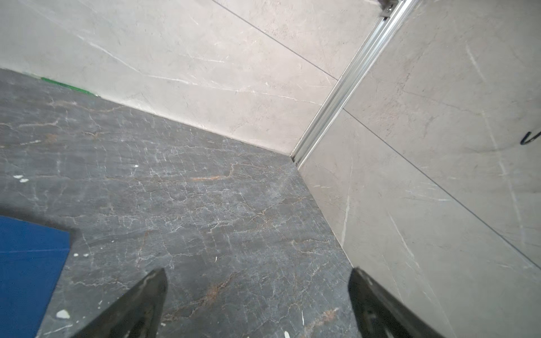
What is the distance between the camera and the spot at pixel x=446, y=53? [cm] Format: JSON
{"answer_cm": 35.6}
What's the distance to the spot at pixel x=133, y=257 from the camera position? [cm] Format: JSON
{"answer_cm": 19.8}
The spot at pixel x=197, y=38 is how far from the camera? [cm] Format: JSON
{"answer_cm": 35.5}
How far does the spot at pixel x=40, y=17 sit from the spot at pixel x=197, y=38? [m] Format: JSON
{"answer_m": 0.236}
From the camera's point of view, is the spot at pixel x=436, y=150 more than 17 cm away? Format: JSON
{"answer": true}
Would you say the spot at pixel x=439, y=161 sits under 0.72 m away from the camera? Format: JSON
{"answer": true}
